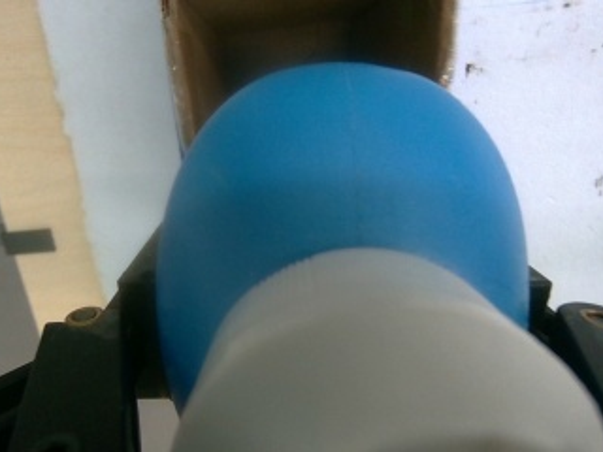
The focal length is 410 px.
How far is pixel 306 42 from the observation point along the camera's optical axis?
28.7 cm

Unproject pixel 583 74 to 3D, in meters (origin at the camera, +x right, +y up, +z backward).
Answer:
(0.207, 0.112, -0.314)

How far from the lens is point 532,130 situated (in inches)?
12.76

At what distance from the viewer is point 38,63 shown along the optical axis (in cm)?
30.3

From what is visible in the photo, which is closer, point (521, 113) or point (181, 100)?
point (181, 100)

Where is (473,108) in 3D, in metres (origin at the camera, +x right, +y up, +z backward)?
(0.129, 0.089, -0.316)

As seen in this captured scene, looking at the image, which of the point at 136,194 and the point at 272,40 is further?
the point at 136,194

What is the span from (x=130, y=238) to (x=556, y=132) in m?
0.351

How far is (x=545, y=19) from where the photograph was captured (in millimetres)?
301

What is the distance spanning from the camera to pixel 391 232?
0.253 feet

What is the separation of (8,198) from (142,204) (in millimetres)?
121

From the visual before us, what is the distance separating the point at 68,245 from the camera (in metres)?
0.349

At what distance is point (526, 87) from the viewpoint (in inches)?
12.36

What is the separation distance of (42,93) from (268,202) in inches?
12.67

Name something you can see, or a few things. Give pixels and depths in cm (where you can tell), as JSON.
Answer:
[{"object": "white cap", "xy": [391, 364]}, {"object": "bottle", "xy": [345, 189], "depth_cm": 7.8}]

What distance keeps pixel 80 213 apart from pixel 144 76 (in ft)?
0.434

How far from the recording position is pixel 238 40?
0.283 meters

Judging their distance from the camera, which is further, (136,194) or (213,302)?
(136,194)
